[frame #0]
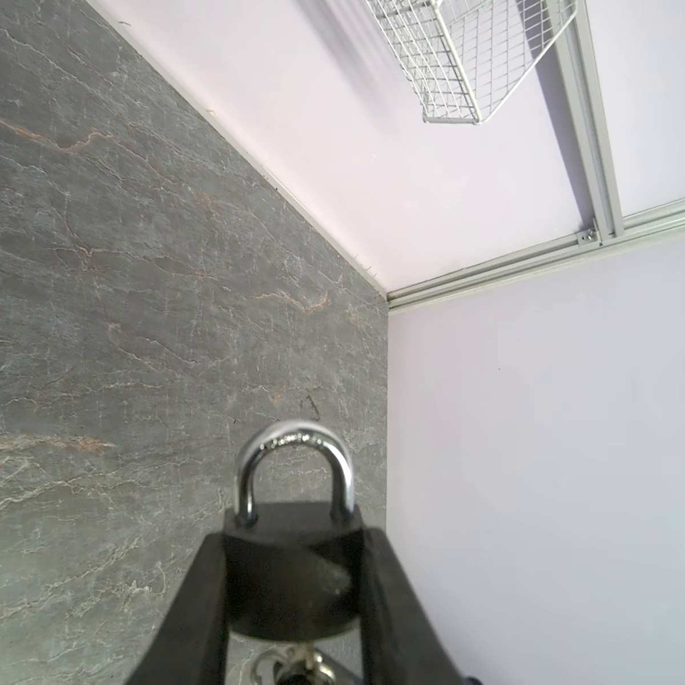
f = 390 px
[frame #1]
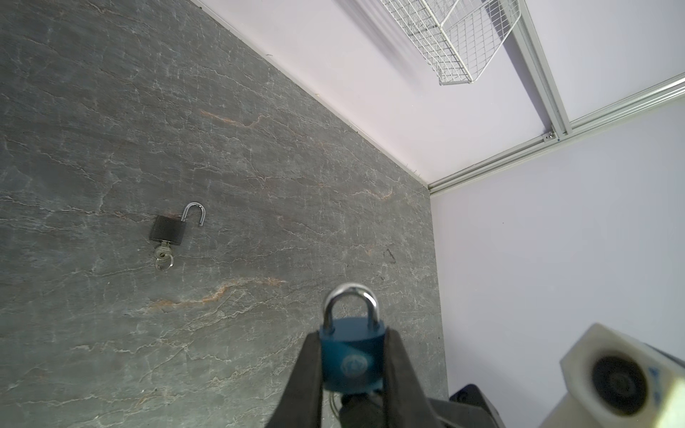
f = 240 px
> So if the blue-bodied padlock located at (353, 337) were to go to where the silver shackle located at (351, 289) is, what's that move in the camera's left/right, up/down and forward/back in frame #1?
0.1 cm left, 1.7 cm up, 0.1 cm back
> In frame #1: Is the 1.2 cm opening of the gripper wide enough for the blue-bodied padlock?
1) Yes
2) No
2
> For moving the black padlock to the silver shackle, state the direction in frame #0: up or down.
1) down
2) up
2
